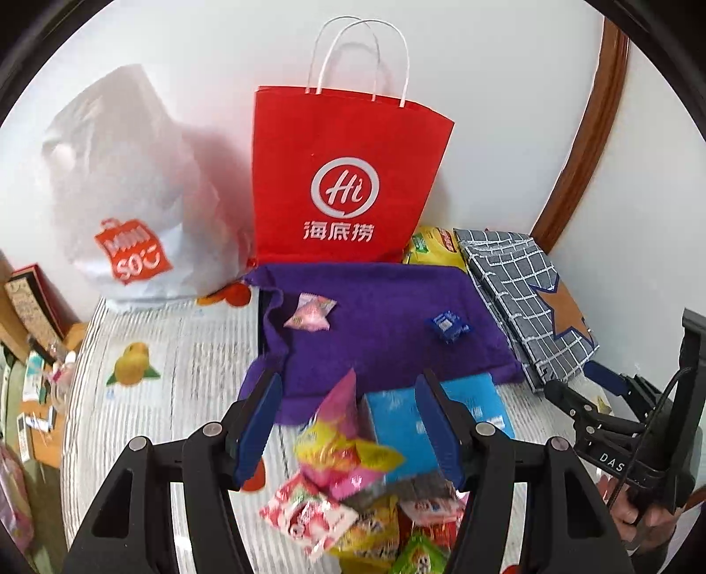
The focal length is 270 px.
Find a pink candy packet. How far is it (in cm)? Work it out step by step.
Pixel: (312, 309)
Endpoints: (305, 330), (315, 294)
Apparent size = √((315 - 305)² + (330 - 294)²) = 37 px
Actual size ≈ 4.8 cm
Distance = focal length · actual size / apparent size = 270 · 4.8 / 37 = 35.0 cm
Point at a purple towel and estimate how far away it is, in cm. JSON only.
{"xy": [381, 335], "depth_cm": 36.0}
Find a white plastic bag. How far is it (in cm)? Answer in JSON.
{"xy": [140, 222], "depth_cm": 21.6}
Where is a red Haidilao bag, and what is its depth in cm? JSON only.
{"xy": [347, 166], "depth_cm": 28.7}
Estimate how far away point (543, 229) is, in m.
0.561
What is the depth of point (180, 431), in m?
0.226
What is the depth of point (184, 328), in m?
0.312
